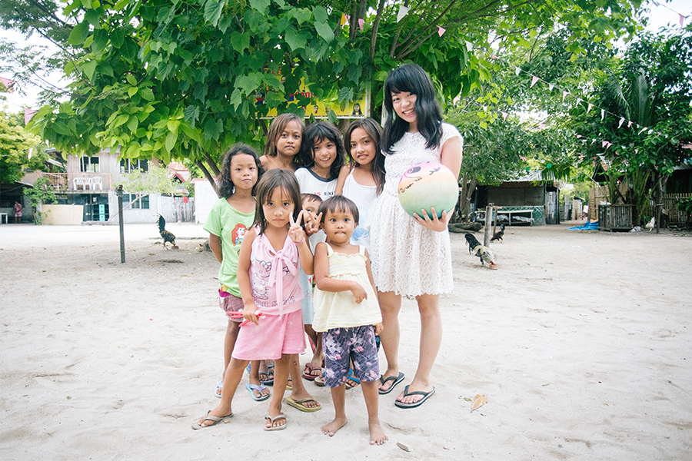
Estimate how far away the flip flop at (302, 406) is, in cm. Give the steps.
Endpoints: (285, 402), (320, 405)
True size: about 20.3 cm
Size in the image = sqrt((320 - 285)^2 + (405 - 402)^2) = 35 px
Focal length: about 420 px
Distance = focal length * true size / size in the image = 420 * 20.3 / 35 = 243.6 cm
